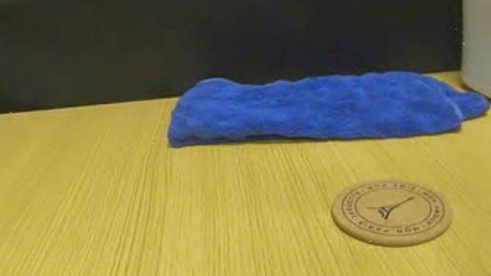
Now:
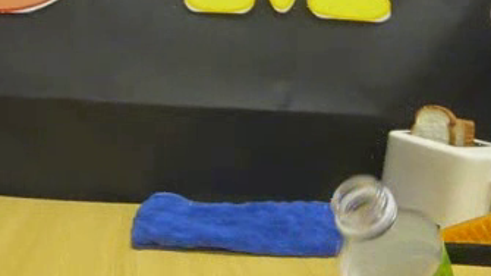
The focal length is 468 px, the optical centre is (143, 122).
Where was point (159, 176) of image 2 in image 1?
[207, 55]
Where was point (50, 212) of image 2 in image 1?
[86, 120]
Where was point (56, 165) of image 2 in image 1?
[89, 68]
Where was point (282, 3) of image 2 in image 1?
out of view
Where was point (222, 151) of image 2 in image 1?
[271, 27]
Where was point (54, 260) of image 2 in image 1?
[80, 170]
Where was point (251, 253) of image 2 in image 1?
[315, 139]
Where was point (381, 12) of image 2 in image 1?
out of view
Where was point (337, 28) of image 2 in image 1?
out of view
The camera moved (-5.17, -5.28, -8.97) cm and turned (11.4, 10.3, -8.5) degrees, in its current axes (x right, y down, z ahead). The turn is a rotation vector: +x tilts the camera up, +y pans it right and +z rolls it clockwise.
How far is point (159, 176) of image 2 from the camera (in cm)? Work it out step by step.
In image 1: (207, 55)
Lens distortion: too large to triangulate
Depth ≈ 71.4 cm
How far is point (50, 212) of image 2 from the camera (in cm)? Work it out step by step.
In image 1: (86, 120)
Lens distortion: too large to triangulate
Depth ≈ 65.8 cm
